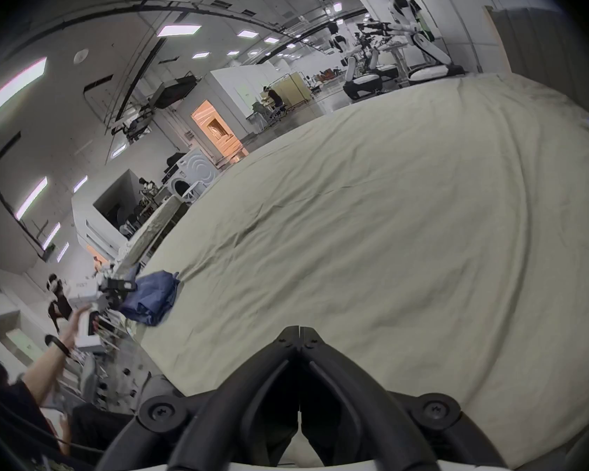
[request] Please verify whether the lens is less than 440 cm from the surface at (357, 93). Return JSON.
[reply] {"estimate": true}
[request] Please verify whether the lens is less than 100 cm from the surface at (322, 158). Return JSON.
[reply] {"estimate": true}
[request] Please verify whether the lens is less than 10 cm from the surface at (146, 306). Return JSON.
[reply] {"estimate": false}
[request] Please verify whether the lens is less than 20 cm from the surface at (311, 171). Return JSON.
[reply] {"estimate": false}
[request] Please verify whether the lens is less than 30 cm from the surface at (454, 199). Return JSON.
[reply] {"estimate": true}
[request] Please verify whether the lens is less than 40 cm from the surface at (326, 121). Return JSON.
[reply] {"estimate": false}
